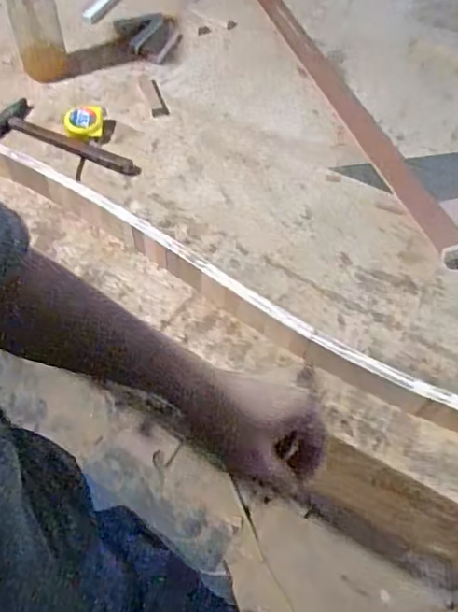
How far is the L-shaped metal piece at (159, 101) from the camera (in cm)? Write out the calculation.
Endpoints: (153, 79), (159, 117)
Real size ~ 7.5 cm
Apparent size = sqrt((159 - 153)**2 + (117 - 79)**2) = 38 px
Focal length ~ 560 px
Depth = focal length * real size / apparent size = 560 * 7.5 / 38 = 110.5 cm
